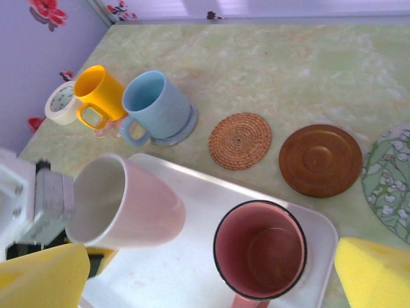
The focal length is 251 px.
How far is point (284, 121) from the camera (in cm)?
40.8
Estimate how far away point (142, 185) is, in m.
0.218
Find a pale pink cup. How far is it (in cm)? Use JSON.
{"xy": [128, 205], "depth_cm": 19.8}
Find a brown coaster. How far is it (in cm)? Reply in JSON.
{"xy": [320, 160], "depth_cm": 35.2}
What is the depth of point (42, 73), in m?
0.718
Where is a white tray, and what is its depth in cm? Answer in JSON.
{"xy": [183, 272], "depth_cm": 36.3}
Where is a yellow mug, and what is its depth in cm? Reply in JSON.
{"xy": [96, 90], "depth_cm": 47.8}
